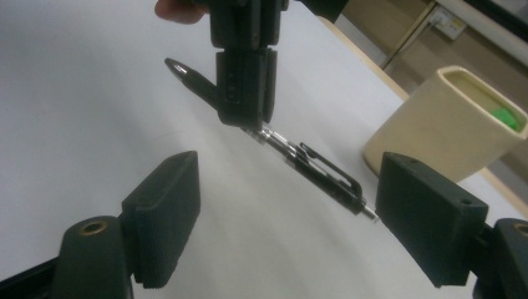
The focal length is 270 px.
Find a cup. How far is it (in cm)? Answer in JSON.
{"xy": [457, 126], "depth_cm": 21.5}
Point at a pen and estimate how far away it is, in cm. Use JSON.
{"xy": [341, 188], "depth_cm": 14.9}
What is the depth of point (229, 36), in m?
0.104
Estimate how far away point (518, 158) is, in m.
1.269
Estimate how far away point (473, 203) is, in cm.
6.7
